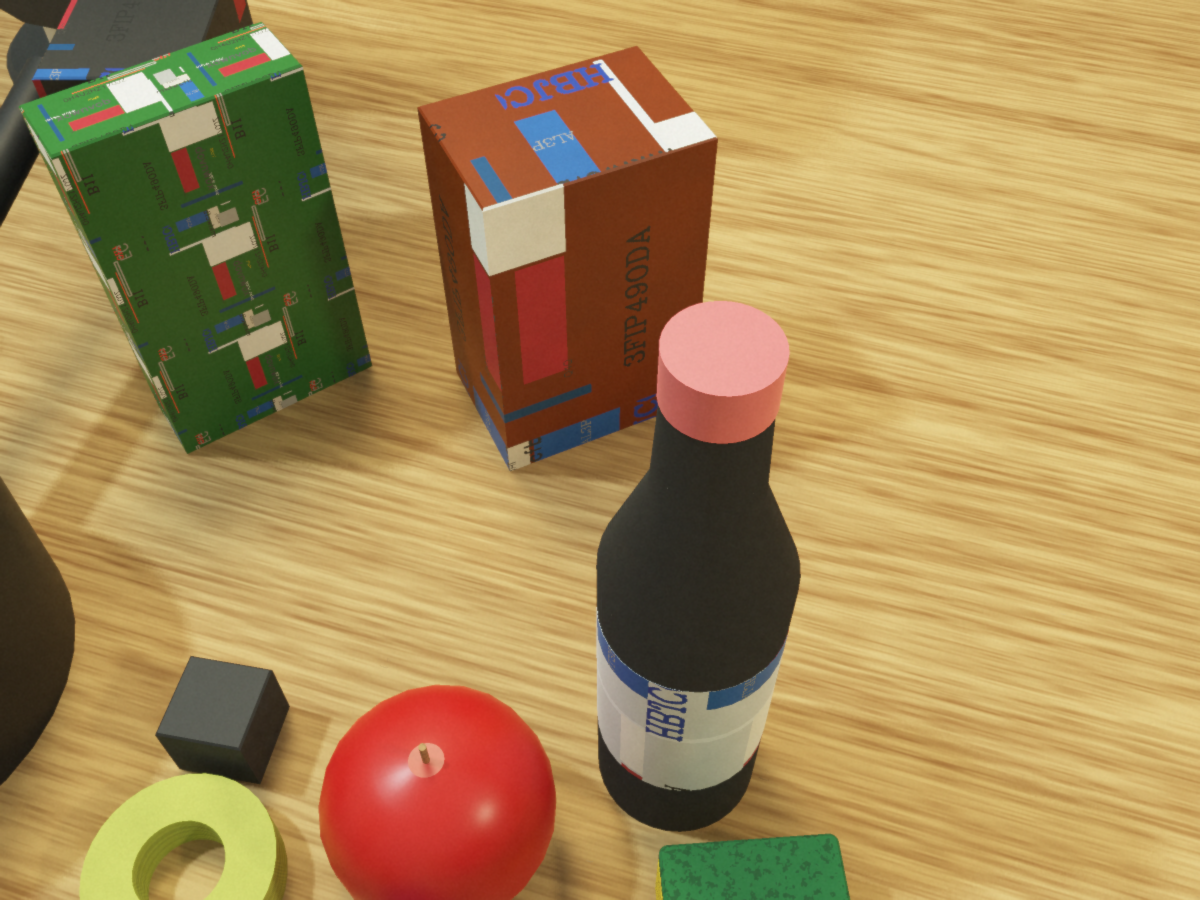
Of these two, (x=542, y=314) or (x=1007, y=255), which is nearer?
(x=542, y=314)

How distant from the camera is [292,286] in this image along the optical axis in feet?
1.676

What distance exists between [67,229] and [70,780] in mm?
326

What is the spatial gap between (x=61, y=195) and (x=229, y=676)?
0.645 feet

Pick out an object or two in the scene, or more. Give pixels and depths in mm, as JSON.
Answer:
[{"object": "bottle", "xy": [697, 578], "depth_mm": 309}, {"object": "cube", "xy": [224, 719], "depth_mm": 425}]

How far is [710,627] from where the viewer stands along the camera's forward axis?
1.045 feet

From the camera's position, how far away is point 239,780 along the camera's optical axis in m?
0.444

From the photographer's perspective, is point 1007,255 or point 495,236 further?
point 1007,255

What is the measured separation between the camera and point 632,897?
0.418m

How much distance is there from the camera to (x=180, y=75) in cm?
43.6

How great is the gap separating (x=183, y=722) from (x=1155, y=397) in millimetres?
459

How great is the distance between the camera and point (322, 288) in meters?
0.522

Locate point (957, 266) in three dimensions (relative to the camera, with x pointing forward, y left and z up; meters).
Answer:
(0.619, -0.190, 0.097)

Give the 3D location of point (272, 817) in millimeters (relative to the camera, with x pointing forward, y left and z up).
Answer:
(436, 123, -138)

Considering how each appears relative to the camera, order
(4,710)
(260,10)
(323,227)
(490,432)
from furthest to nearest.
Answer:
(260,10) → (490,432) → (323,227) → (4,710)

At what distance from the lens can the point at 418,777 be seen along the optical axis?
36.8 cm

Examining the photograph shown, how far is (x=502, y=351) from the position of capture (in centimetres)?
47.2

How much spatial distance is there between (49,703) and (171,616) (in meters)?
0.057
